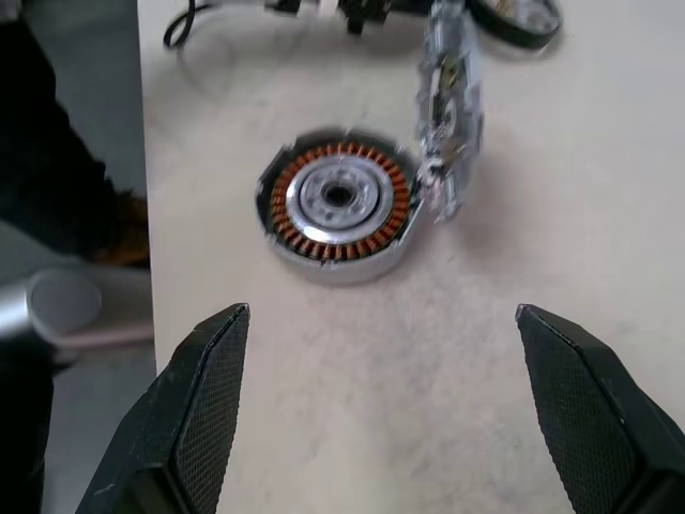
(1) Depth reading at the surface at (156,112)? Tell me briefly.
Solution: Roughly 30 cm from the viewpoint.
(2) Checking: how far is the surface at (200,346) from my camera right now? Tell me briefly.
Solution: About 8 cm.
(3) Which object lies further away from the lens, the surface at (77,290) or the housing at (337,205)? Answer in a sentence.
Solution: The more distant is the surface at (77,290).
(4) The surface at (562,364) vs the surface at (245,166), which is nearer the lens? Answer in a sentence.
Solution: I'd say the surface at (562,364).
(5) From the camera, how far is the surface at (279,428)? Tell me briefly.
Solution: About 19 cm.
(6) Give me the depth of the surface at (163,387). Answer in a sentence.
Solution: That's 7 cm.
